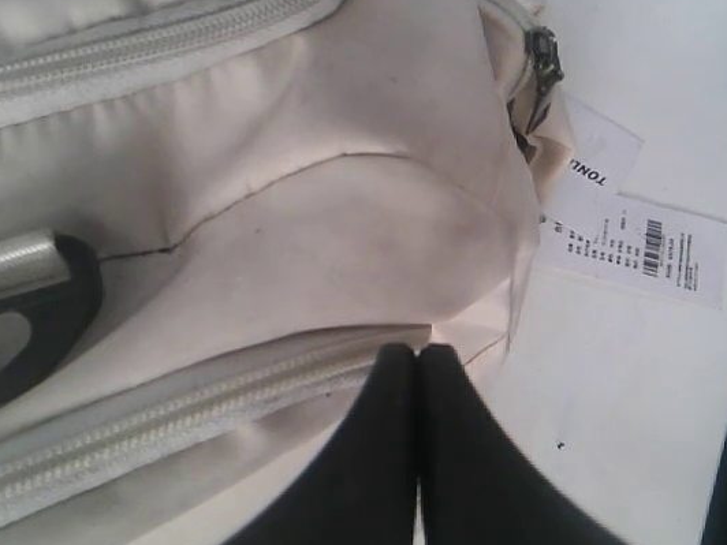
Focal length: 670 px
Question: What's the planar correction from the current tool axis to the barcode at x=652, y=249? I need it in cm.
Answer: Right 12.6 centimetres and down 6.9 centimetres.

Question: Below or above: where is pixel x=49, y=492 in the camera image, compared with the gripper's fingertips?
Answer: Below.

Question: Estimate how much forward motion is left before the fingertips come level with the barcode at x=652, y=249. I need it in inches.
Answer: 8.8 inches.

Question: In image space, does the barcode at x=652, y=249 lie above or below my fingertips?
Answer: Above.

